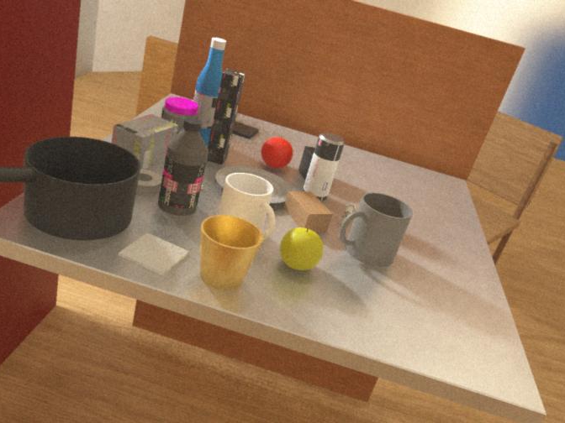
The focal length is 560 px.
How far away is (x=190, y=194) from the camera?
0.95m

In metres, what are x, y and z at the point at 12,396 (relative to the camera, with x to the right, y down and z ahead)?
(-0.767, 0.526, 1.570)

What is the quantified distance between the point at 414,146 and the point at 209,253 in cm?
90.2

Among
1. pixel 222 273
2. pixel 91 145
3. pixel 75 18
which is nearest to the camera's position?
pixel 222 273

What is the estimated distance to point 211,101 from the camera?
122.0 cm

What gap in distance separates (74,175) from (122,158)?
93 mm

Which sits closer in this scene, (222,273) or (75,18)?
(222,273)

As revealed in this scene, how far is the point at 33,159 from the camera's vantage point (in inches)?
33.84

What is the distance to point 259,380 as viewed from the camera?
1874 millimetres

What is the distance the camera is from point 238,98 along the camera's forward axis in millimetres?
1149

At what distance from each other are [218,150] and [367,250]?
404 millimetres

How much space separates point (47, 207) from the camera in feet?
2.62

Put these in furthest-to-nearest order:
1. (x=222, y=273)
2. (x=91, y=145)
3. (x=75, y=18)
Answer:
1. (x=75, y=18)
2. (x=91, y=145)
3. (x=222, y=273)

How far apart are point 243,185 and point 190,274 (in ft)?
0.69

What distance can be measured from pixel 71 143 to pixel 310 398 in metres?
1.28

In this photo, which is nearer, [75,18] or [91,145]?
[91,145]

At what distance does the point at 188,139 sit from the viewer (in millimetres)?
914

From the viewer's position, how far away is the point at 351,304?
86.0 centimetres

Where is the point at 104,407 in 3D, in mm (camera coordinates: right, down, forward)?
(-518, 572, 1620)

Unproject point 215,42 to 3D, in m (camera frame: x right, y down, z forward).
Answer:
(-0.141, -0.356, 1.177)

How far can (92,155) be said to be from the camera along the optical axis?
934mm

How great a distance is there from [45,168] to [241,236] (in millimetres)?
345
